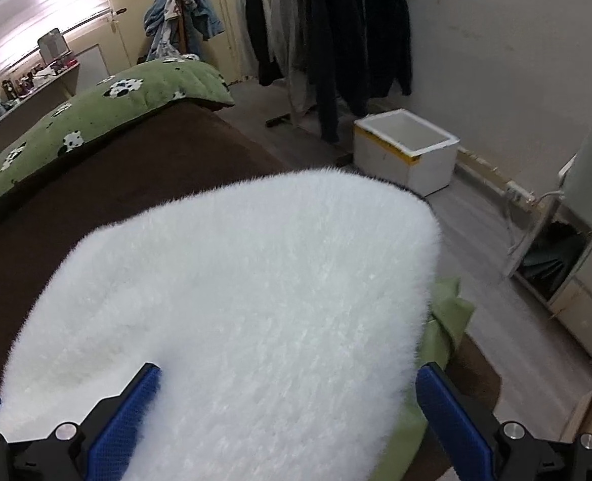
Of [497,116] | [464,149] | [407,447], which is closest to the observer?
[407,447]

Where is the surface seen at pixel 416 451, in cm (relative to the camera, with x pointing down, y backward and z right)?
(16.4, -19.2, 9.8)

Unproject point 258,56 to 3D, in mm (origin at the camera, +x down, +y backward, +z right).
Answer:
(-804, -1180, -157)

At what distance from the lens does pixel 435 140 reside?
1.064 metres

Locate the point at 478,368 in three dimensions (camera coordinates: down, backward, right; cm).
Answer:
(12.0, -24.9, 18.1)

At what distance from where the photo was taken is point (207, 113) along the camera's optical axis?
0.755m

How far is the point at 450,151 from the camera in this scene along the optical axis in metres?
1.003

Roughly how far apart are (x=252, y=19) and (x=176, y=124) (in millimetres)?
725

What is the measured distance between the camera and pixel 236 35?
2.014 meters

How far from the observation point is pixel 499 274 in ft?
2.706

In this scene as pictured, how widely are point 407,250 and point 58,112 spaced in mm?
1140

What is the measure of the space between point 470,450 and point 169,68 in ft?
3.550

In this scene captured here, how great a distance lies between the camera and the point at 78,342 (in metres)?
0.137

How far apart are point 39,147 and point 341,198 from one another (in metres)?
0.959

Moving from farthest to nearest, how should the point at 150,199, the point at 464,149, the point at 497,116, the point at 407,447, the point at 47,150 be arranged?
the point at 464,149 > the point at 497,116 > the point at 47,150 > the point at 150,199 > the point at 407,447

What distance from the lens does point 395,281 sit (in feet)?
0.422

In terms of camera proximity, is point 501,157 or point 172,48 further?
point 172,48

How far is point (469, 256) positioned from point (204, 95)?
0.961 m

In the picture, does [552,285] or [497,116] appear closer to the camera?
[552,285]

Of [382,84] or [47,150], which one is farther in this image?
[382,84]

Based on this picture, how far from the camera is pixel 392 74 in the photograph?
110.8 cm

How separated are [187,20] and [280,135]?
1013 mm

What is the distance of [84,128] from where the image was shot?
71.1 cm
